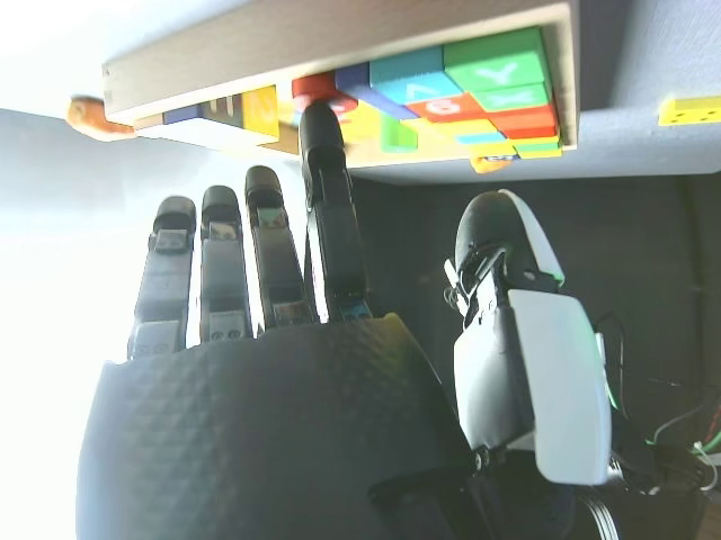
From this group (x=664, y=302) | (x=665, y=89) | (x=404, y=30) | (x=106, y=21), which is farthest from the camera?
(x=664, y=302)

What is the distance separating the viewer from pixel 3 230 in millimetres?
359

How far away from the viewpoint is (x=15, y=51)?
0.194 m

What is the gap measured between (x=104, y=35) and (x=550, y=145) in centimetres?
27.8

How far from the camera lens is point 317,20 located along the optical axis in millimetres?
134

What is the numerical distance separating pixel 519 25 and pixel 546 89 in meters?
0.044

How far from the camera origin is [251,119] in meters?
0.216

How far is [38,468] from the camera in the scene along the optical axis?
1.301ft

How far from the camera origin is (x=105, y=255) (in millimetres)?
426

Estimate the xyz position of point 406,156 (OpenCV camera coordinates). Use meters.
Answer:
(0.041, -0.122, 0.351)

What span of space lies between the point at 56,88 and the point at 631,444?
617 millimetres

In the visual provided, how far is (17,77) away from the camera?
0.229 metres

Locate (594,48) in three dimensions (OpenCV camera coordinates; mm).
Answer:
(129, -130, 192)

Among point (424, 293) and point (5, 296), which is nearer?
point (5, 296)

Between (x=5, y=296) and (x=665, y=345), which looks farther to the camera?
(x=665, y=345)

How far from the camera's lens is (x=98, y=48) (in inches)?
7.55

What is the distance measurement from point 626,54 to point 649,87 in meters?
0.062

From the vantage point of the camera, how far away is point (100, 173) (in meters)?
0.410

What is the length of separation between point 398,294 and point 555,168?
0.430 meters

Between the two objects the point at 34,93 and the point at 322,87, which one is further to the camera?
the point at 34,93

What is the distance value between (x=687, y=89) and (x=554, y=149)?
0.307 feet

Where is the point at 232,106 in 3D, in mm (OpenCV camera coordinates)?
(-77, -101, 204)

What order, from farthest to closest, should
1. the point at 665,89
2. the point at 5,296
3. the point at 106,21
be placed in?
the point at 5,296 > the point at 665,89 > the point at 106,21
